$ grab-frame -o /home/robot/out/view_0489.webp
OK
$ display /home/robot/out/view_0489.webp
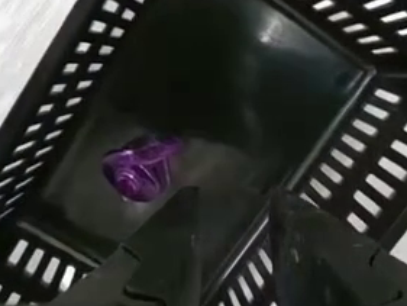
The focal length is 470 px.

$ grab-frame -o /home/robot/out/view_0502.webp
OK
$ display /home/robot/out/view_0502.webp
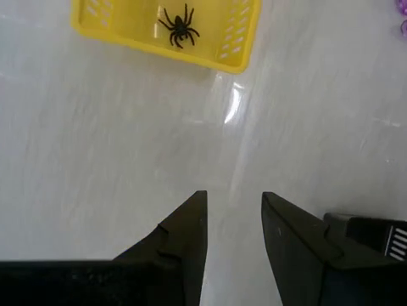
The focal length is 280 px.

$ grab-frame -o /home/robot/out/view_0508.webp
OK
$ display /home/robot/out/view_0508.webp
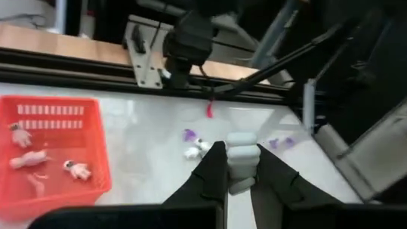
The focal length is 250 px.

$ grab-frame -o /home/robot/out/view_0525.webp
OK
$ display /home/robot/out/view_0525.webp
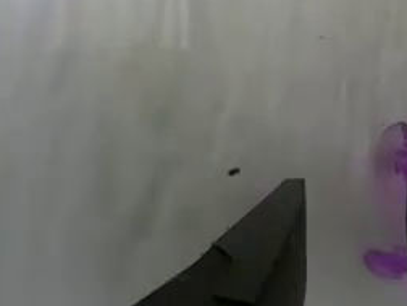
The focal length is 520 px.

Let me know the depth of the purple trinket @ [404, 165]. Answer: 11.8 cm
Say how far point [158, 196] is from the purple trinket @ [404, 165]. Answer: 5.6 cm
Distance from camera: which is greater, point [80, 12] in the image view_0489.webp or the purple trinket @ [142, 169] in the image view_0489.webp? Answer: the purple trinket @ [142, 169] in the image view_0489.webp
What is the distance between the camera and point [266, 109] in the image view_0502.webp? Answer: 25.1 cm
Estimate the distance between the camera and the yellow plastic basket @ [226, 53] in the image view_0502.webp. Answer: 21.7 cm
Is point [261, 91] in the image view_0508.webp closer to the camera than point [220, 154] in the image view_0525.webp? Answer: no
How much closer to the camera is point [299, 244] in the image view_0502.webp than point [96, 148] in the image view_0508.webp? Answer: 26.6 cm
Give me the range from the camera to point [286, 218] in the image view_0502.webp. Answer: 8.0 cm
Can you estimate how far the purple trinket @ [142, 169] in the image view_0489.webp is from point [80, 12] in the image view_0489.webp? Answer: 7.4 cm
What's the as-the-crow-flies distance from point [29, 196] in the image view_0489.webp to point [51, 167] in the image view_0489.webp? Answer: 1.4 cm
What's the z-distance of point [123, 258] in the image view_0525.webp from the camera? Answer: 10.9 cm
